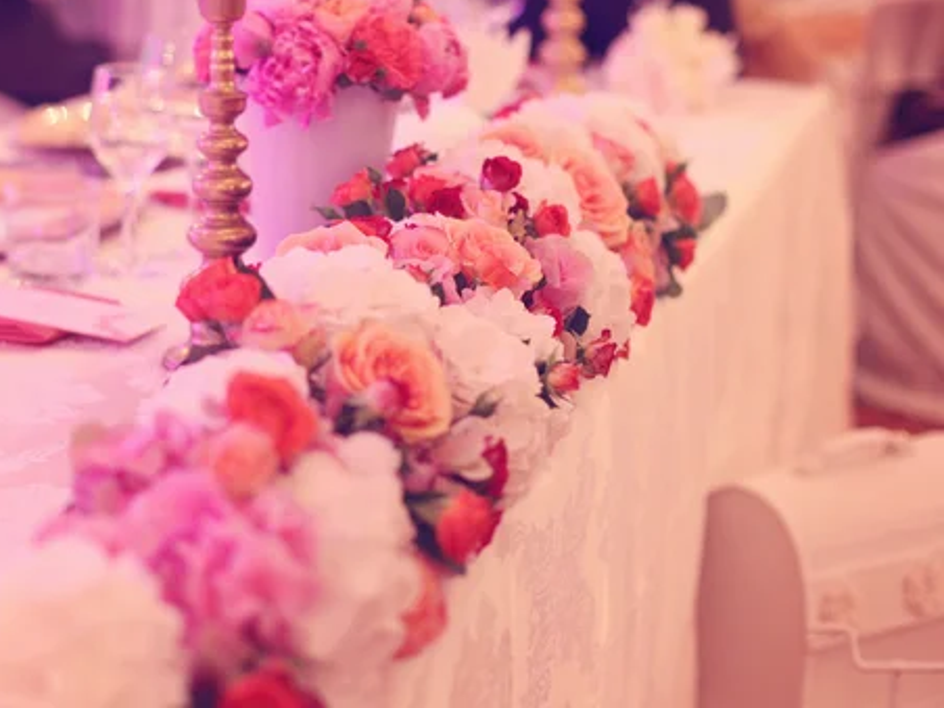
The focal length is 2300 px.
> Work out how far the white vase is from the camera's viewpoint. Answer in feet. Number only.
5.8
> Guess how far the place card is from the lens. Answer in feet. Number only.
5.8
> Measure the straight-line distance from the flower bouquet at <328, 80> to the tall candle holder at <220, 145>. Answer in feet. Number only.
0.4
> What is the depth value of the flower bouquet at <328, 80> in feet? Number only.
5.5
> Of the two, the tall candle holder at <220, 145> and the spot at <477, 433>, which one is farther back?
tall candle holder at <220, 145>
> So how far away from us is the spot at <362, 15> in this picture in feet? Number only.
5.5
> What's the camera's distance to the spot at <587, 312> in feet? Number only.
5.2
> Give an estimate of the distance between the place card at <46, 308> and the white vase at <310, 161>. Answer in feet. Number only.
0.8
